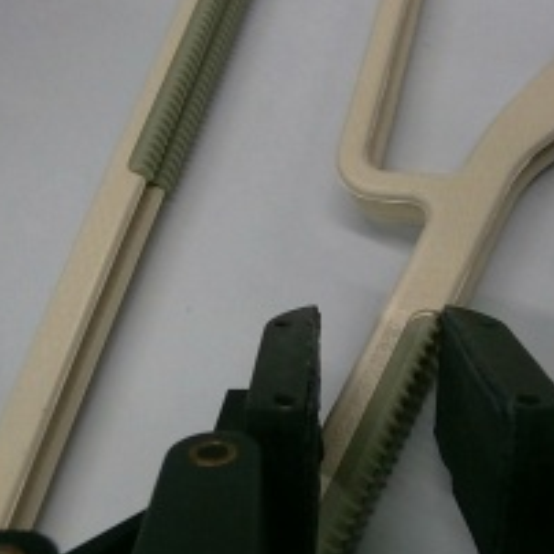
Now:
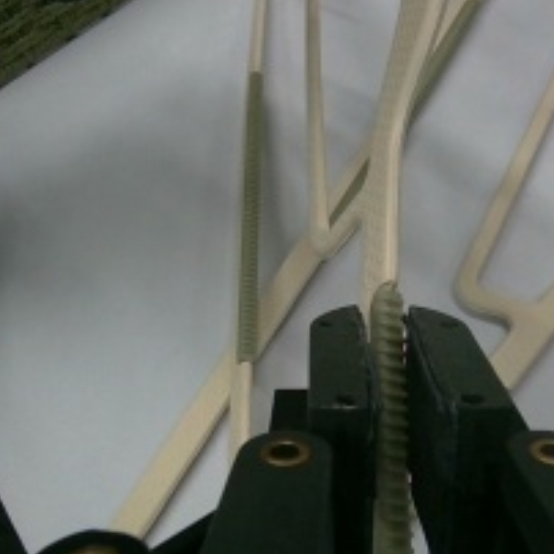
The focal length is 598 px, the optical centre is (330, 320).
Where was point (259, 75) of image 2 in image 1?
out of view
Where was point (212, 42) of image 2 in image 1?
out of view
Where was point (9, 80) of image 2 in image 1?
out of view
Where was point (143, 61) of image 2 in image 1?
out of view
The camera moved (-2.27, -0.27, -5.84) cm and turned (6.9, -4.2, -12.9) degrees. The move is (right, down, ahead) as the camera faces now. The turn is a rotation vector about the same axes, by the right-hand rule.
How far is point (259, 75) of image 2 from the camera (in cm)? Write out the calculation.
In image 1: out of view, so can't triangulate
Depth by eye ≈ 28.1 cm
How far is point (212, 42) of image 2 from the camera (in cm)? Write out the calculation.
In image 1: out of view, so can't triangulate
Depth by eye ≈ 31.0 cm
